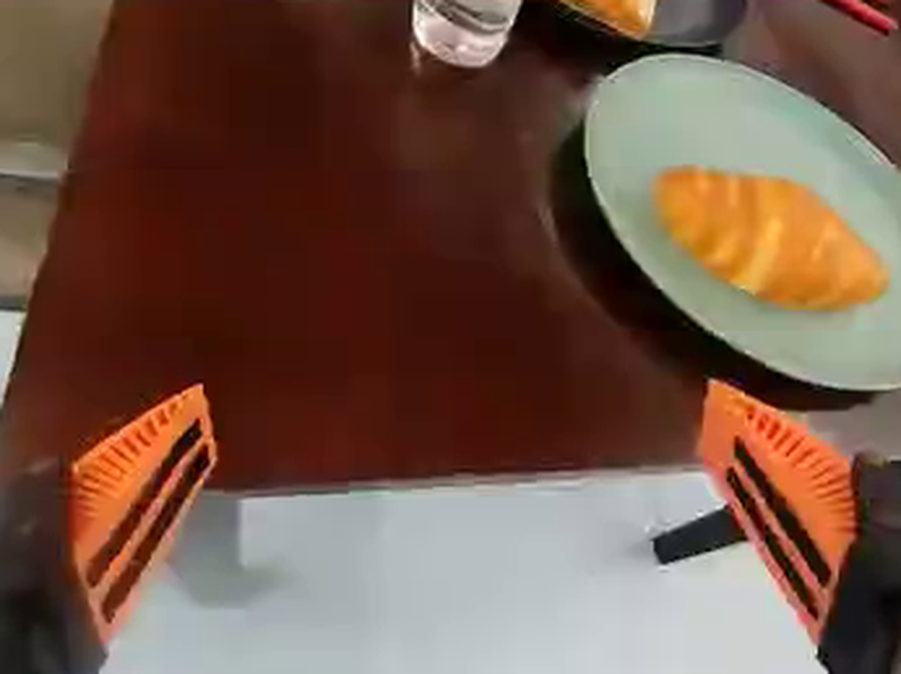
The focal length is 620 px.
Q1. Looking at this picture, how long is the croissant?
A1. 13 cm.

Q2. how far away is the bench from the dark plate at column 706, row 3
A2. 40 cm.

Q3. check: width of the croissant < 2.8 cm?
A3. Nope.

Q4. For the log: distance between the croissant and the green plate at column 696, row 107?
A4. 13 cm.

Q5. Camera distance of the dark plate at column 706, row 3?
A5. 52 cm.

